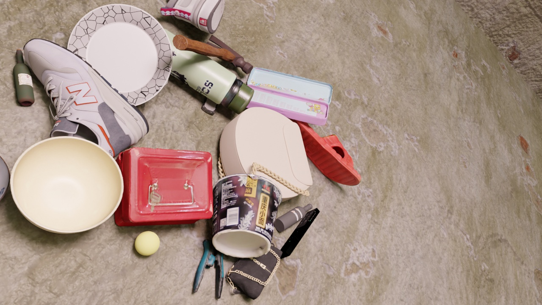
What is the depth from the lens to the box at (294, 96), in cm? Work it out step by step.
Edges: (246, 83), (330, 103)
True span across the view ≈ 21.0 cm
Span in the image = sqrt((330 - 246)^2 + (103 - 83)^2) = 86 px
Focal length ≈ 390 px
Distance from the camera = focal length * true span / span in the image = 390 * 21.0 / 86 = 95.2 cm
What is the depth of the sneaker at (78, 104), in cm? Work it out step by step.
Edges: (24, 45), (133, 144)
True span across the view ≈ 24.7 cm
Span in the image = sqrt((133 - 24)^2 + (144 - 45)^2) = 147 px
Distance from the camera = focal length * true span / span in the image = 390 * 24.7 / 147 = 65.5 cm
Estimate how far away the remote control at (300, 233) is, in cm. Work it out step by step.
Edges: (315, 208), (281, 258)
True span across the view ≈ 13.4 cm
Span in the image = sqrt((315 - 281)^2 + (258 - 208)^2) = 60 px
Distance from the camera = focal length * true span / span in the image = 390 * 13.4 / 60 = 87.1 cm
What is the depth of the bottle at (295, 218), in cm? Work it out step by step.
Edges: (275, 228), (311, 205)
True span across the view ≈ 9.7 cm
Span in the image = sqrt((311 - 275)^2 + (228 - 205)^2) = 43 px
Distance from the camera = focal length * true span / span in the image = 390 * 9.7 / 43 = 88.0 cm
